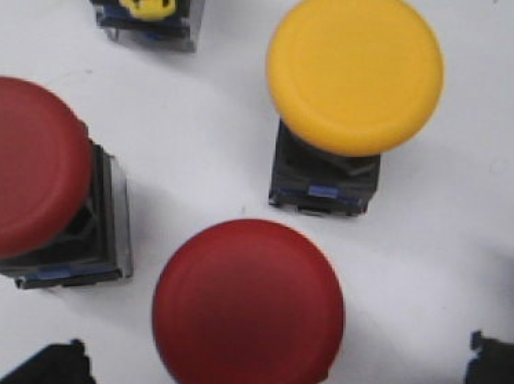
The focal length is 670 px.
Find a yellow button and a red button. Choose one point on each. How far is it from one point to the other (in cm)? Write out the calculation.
Yellow button: at (354, 57), depth ≈ 14.4 cm
Red button: at (247, 314), depth ≈ 13.3 cm
Difference across the image ≈ 5.8 cm
Depth difference = 14.4 - 13.3 = 1.1 cm
Total distance = √(difference across the image² + depth difference²) = √(5.8² + 1.1²) = 5.9 cm
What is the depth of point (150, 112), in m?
0.218
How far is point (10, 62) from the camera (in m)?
0.220
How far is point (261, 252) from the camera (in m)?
0.136
